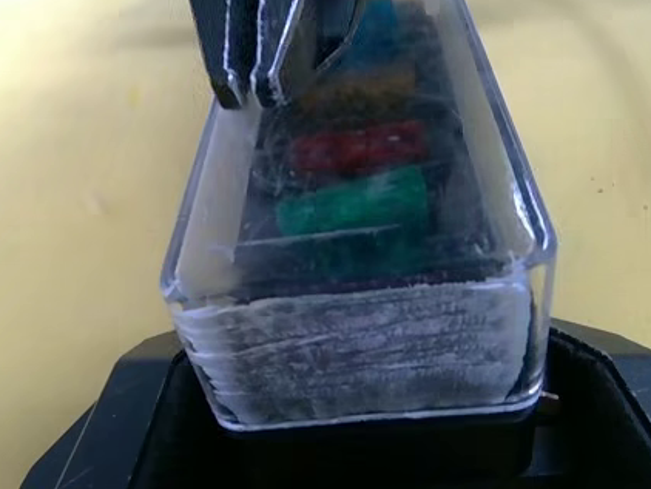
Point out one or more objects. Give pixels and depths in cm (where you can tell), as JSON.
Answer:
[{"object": "fuse box", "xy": [363, 346], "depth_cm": 6.1}, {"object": "clear cover", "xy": [355, 229]}, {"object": "small fuses", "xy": [355, 198], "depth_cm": 6.9}]

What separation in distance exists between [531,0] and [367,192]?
0.506 feet

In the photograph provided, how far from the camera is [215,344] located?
2.40 inches

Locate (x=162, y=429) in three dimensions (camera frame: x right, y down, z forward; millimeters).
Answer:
(-17, 20, 64)

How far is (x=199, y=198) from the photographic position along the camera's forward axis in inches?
2.76

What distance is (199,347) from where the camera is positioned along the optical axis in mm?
61

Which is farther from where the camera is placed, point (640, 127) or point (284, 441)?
point (640, 127)

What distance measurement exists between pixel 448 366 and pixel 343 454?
0.017 metres

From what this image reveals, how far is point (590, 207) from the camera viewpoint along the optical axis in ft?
0.417

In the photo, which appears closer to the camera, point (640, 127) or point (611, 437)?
point (611, 437)

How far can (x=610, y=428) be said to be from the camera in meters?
0.066

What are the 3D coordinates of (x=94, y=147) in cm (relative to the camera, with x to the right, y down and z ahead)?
(-5.9, -2.5, 15.8)

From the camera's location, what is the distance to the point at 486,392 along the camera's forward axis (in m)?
0.065

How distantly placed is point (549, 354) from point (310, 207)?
1.51 inches

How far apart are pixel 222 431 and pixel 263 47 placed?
4.5cm

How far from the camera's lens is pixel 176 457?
6.6 centimetres

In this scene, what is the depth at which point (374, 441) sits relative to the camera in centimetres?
6.8
